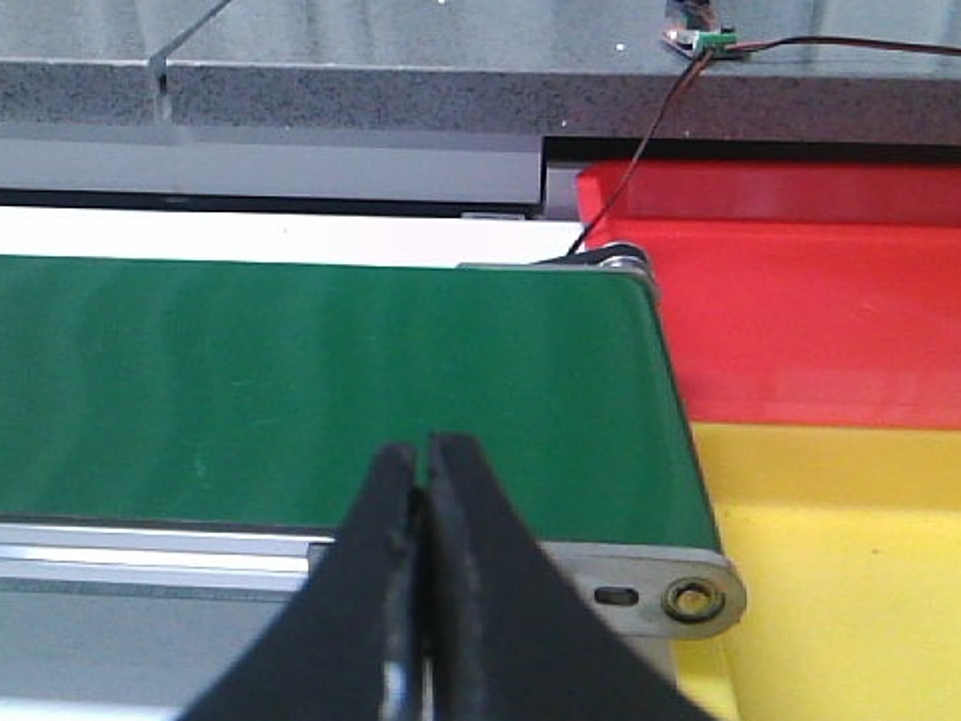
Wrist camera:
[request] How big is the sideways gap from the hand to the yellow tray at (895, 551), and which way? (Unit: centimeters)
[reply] 16.4 centimeters right, more or less.
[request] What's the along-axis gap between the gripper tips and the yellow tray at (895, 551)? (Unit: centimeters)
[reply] The yellow tray at (895, 551): 19.3 centimeters.
